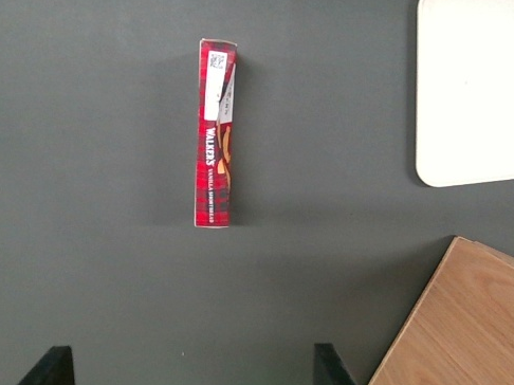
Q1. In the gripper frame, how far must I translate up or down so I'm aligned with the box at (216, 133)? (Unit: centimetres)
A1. Target offset 9.4 cm up.

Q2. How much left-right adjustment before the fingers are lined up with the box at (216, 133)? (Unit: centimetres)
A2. I'd say 0.9 cm right.

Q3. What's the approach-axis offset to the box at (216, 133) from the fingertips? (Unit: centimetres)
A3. Roughly 32.9 cm ahead of the tips.

